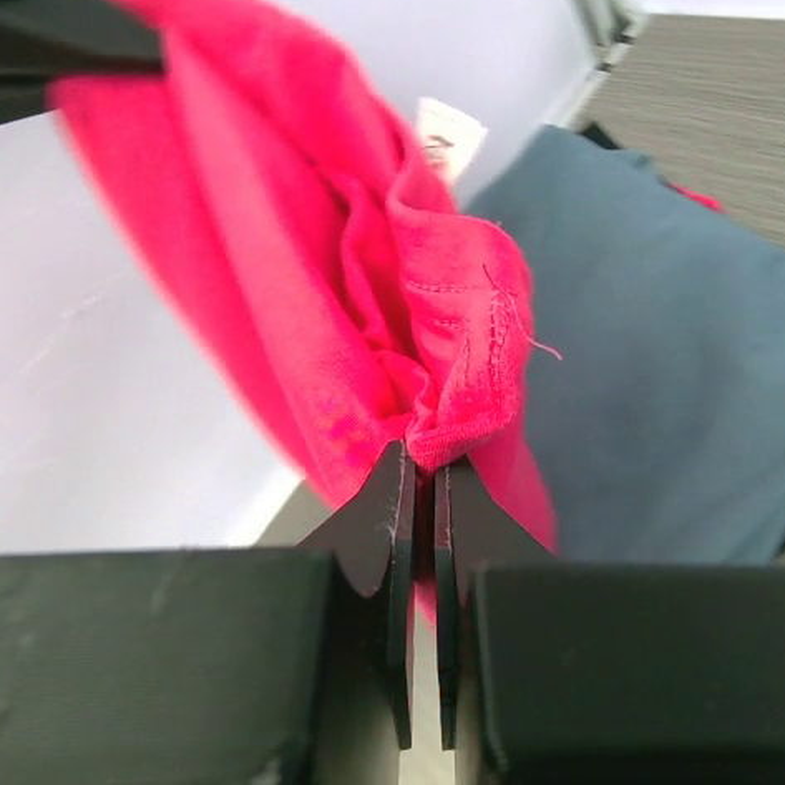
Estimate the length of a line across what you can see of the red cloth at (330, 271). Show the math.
Real size: about 8.6 cm
Edge pixels: (219, 365), (441, 180)
Size in pixels = sqrt((441 - 219)^2 + (365 - 180)^2) = 289 px
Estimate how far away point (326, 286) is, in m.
0.169
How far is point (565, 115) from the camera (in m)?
0.539
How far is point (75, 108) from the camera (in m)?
0.194
